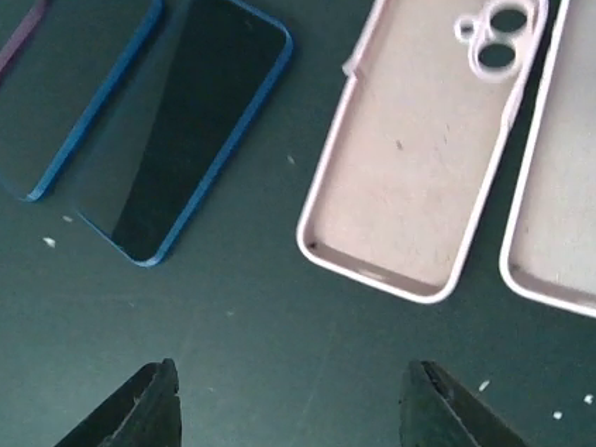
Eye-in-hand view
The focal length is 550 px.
Q: Whether the case at 429,103 is to the gripper's right. True or false?
A: true
Q: What's the along-axis gap between the gripper tips and the case at 429,103? Report lengths in mm.
A: 181 mm
